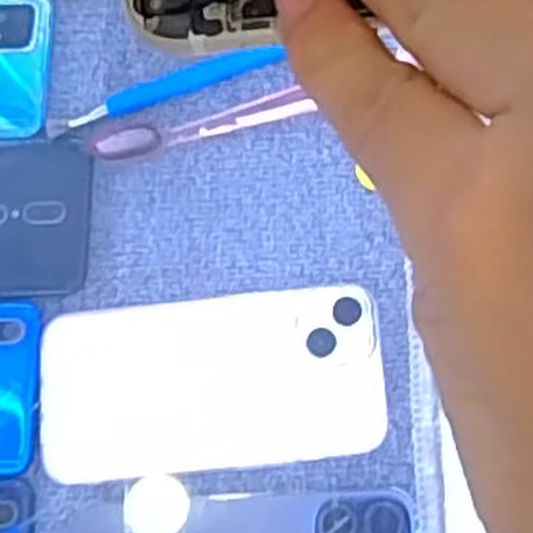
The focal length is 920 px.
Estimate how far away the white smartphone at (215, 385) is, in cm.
40.5
